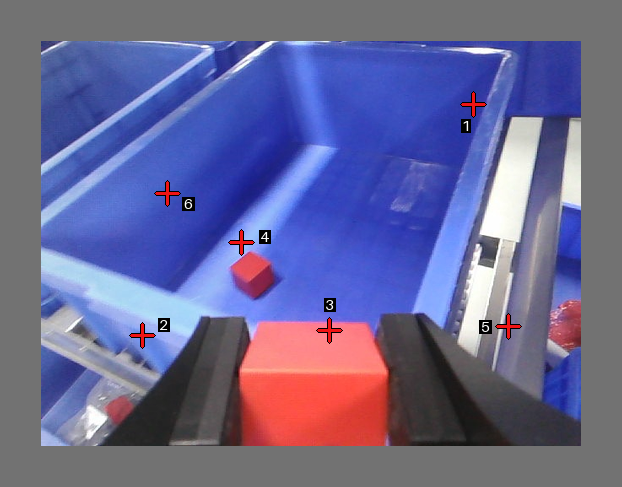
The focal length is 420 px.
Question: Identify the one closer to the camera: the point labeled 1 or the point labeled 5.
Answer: It looks like the point labeled 5 is nearer.

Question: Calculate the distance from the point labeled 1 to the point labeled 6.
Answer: My estimate is 40.9 centimeters.

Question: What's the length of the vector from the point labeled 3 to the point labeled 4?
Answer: About 46.1 centimeters apart.

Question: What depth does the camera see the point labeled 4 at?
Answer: That's 56.6 centimeters.

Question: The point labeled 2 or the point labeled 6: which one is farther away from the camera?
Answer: The point labeled 6 is farther.

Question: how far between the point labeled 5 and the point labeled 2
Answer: Close to 33.8 centimeters.

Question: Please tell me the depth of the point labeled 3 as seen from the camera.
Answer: That's 11.5 centimeters.

